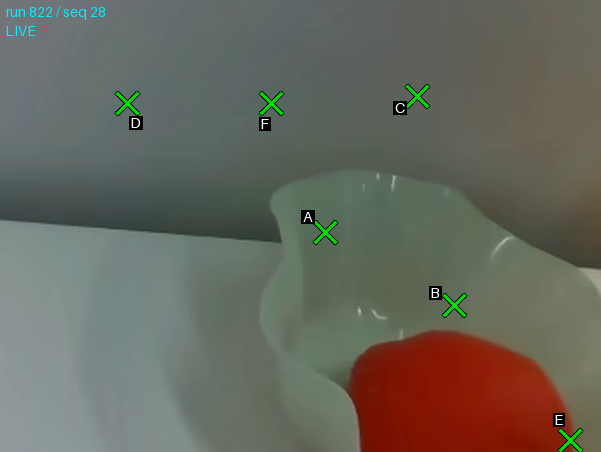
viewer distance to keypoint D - 40.9 centimetres
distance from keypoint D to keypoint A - 9.7 centimetres
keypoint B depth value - 49.4 centimetres
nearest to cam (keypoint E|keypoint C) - keypoint E
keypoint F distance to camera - 45.3 centimetres
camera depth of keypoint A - 43.7 centimetres
